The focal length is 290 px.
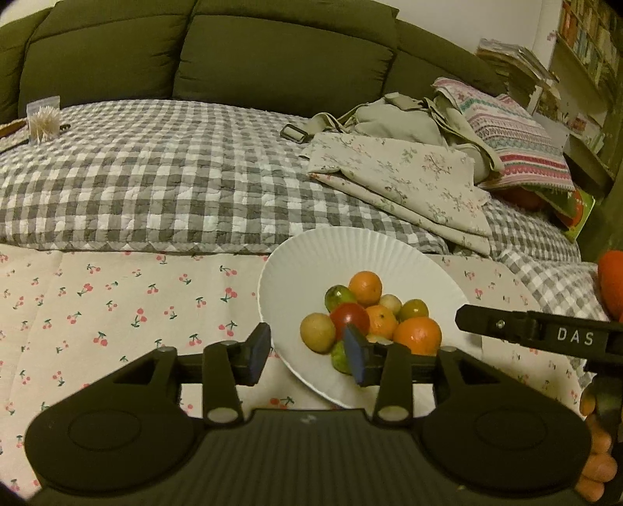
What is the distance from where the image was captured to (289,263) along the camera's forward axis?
0.27 metres

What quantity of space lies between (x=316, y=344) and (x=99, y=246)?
0.25m

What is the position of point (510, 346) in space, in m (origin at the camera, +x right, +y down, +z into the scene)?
(0.242, 0.100, 0.273)

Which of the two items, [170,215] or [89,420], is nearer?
[89,420]

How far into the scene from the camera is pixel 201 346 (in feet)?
0.71

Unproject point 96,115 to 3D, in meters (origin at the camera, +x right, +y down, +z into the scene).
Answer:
(-0.463, -0.321, 0.449)

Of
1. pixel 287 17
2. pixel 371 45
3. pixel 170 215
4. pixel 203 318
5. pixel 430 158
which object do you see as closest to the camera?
pixel 203 318

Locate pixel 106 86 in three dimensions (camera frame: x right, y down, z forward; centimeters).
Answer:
(-53.6, -46.7, 52.2)

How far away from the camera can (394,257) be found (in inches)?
12.36

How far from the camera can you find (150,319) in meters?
0.22

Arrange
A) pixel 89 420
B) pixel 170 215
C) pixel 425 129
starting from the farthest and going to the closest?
pixel 425 129, pixel 170 215, pixel 89 420

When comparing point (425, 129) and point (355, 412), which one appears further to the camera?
point (425, 129)

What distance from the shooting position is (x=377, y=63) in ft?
2.15

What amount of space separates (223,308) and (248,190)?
141mm

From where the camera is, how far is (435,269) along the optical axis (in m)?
0.30

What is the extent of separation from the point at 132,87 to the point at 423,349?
835mm

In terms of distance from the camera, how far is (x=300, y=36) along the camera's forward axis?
1.959 feet

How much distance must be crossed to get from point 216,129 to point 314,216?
267 mm

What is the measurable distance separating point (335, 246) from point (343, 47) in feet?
2.12

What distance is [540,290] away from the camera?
32.2 centimetres

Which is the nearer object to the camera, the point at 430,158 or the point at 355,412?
the point at 355,412

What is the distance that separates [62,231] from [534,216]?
0.90m

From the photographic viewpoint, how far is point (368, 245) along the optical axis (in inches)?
12.45
